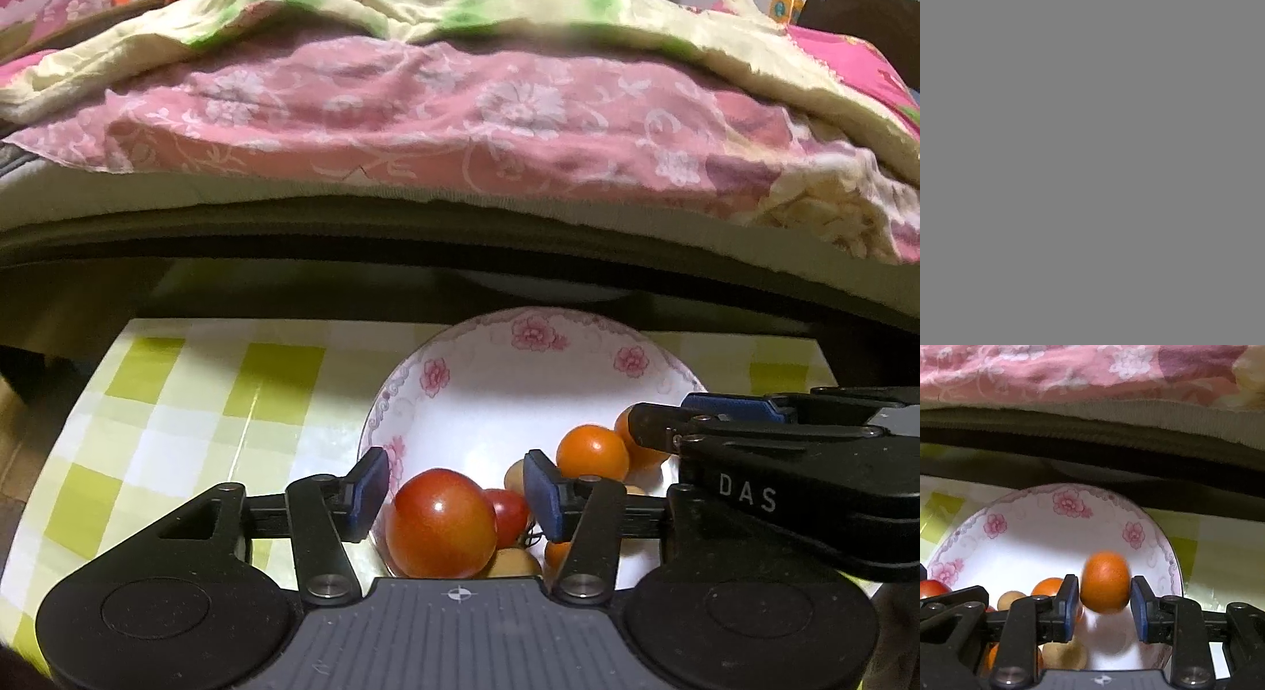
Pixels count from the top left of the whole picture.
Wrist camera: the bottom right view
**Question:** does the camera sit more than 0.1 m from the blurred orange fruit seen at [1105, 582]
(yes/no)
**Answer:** Yes

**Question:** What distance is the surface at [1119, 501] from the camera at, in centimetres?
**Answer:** 21.3 cm

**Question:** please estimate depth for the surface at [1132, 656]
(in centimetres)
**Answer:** 16.4 cm

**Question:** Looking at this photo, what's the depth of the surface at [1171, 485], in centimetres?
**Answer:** 21.0 cm

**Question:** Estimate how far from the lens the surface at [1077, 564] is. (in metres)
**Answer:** 0.220 m

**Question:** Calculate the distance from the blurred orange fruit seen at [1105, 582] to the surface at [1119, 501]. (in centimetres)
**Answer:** 9.0 cm

